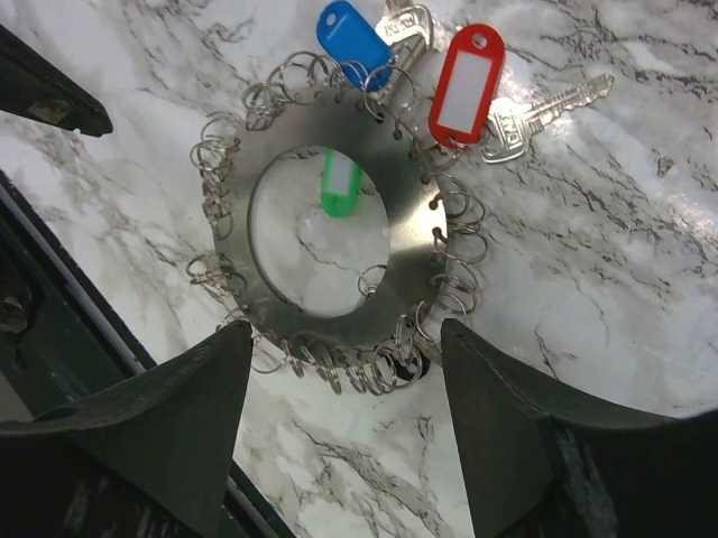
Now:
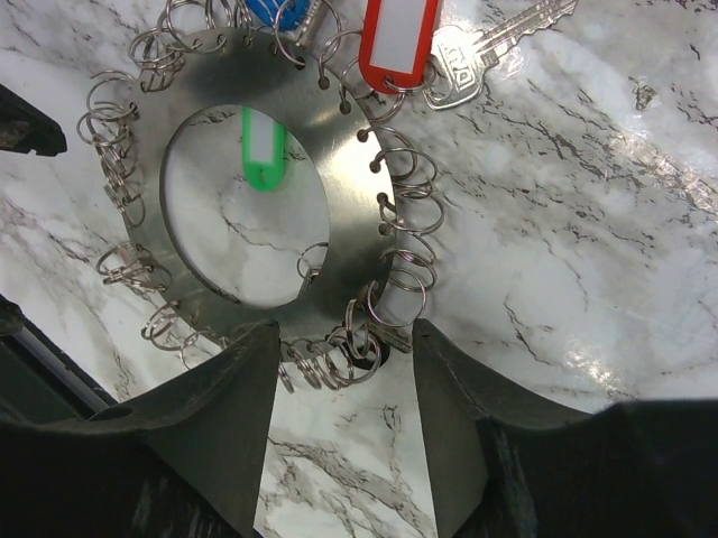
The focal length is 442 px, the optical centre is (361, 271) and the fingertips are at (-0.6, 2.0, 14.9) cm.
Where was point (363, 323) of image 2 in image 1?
[409, 337]
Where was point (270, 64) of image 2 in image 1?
[355, 117]
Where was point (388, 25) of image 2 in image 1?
[455, 94]
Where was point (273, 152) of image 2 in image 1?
[347, 187]
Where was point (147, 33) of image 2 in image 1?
[257, 85]
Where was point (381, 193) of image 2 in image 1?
[436, 227]
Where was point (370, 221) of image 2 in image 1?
[425, 250]
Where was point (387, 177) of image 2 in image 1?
[443, 215]
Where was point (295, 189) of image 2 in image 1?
[363, 219]
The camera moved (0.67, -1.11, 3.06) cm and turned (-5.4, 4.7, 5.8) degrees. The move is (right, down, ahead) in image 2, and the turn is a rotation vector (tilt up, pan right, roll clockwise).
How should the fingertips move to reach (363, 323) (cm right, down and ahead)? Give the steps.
In image 1: (409, 337)
Lens distortion: small
Corrected for the turn = (409, 337) rotated by (5.4, -4.7, -5.8) degrees = (377, 291)
Shift in y = 291 - 323 = -32 px
Pixels from centre = 291 - 271 = 20 px
Depth = (focal length * move down - pixels from centre * move ahead) / shift = (442 * (-1.11) - 20 * 3.06) / (-32) = (-490.62 - 61.2) / (-32) = -551.82 / (-32) = 17.2 cm
Right of the camera = (x - centre x) * depth / focal length = (363 - 361) * 17.2 / 442 = 0.1 cm
Down from the camera = (y - centre y) * depth / focal length = (323 - 271) * 17.2 / 442 = 2.0 cm
From the fingertips = (right, down, depth) - fingertips = (0.1, 2.0, 17.2) - (-0.6, 2.0, 14.9) = (0.7, 0.0, 2.3) cm
Between the fingers? maybe
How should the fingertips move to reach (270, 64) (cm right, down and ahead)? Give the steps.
In image 1: (355, 117)
Lens distortion: small
Corrected for the turn = (355, 117) rotated by (5.4, -4.7, -5.8) degrees = (299, 71)
Shift in x = 299 - 270 = 29 px
Pixels from centre = 299 - 361 = -62 px
Depth = (focal length * move right - pixels from centre * move ahead) / shift = (442 * 0.67 - (-62) * 3.06) / 29 = (296.14 - (-189.72)) / 29 = 485.86 / 29 = 16.8 cm
Right of the camera = (x - centre x) * depth / focal length = (270 - 361) * 16.8 / 442 = -3.5 cm
Down from the camera = (y - centre y) * depth / focal length = (64 - 271) * 16.8 / 442 = -7.9 cm
From the fingertips = (right, down, depth) - fingertips = (-3.5, -7.9, 16.8) - (-0.6, 2.0, 14.9) = (-2.9, -9.9, 1.9) cm
Between the fingers? no
